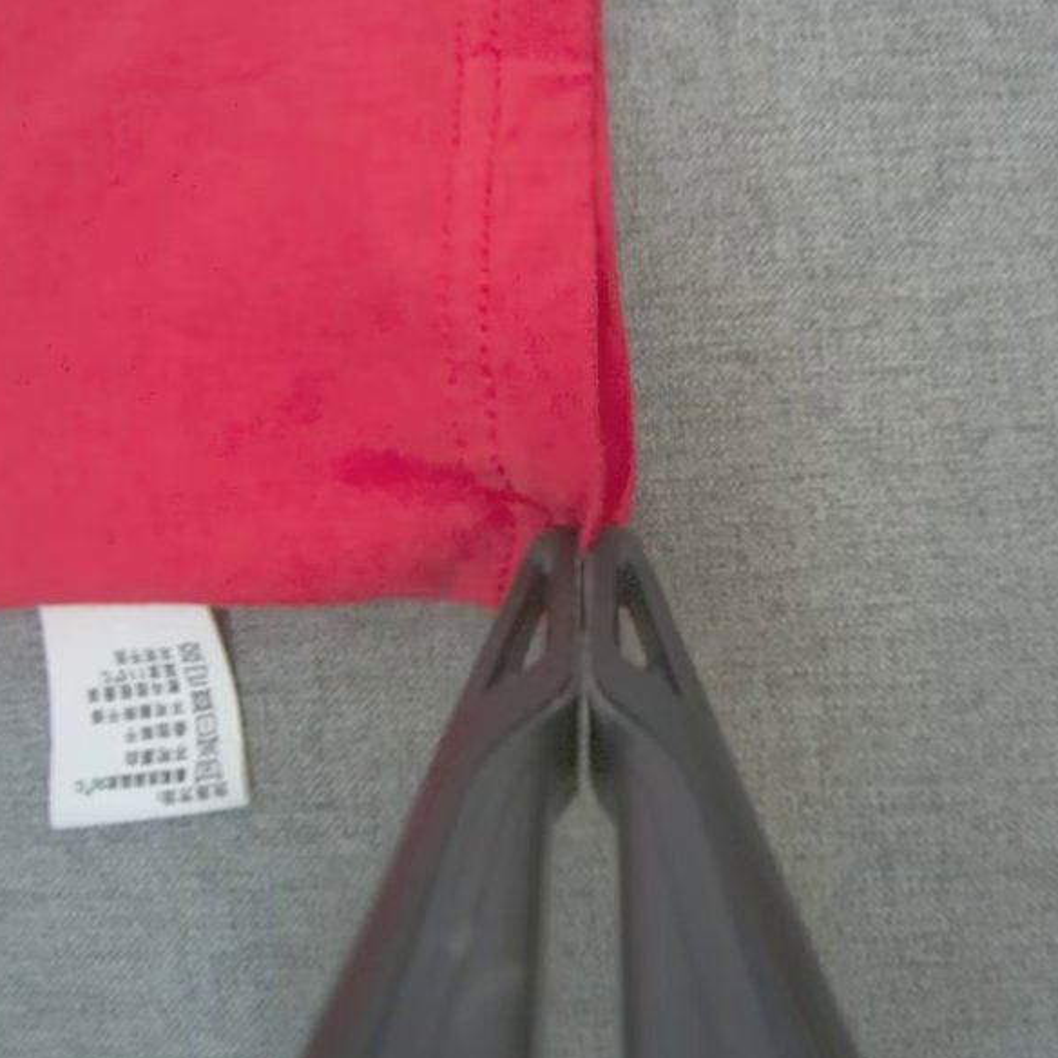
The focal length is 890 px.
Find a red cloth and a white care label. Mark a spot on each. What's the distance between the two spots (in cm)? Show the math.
Red cloth: at (38, 245), depth ≈ 11.7 cm
White care label: at (134, 656), depth ≈ 11.1 cm
Gap in the image plane ≈ 5.5 cm
Depth gap = 11.7 - 11.1 = 0.6 cm
Total distance = √(gap in the image plane² + depth gap²) = √(5.5² + 0.6²) = 5.5 cm
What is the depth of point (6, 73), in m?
0.121
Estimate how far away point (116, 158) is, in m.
0.118
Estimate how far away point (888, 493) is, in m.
0.110
